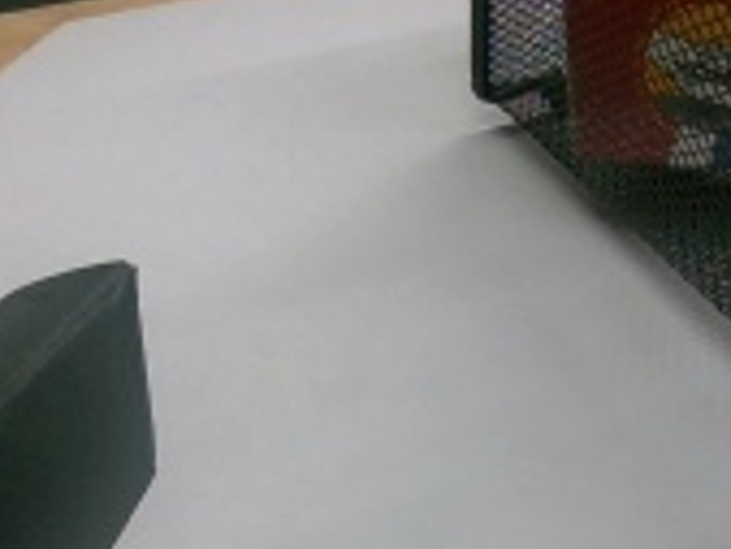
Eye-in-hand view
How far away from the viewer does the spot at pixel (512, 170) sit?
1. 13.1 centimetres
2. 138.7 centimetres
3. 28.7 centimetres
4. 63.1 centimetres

3

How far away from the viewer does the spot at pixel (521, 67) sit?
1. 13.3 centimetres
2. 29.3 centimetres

2

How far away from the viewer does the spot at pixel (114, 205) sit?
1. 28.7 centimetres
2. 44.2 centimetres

1

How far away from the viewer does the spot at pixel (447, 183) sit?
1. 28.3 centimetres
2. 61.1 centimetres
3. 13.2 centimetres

1

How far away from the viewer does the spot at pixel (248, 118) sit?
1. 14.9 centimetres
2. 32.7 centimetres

2

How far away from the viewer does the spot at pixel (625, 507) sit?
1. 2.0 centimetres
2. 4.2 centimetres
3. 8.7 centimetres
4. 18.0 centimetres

4

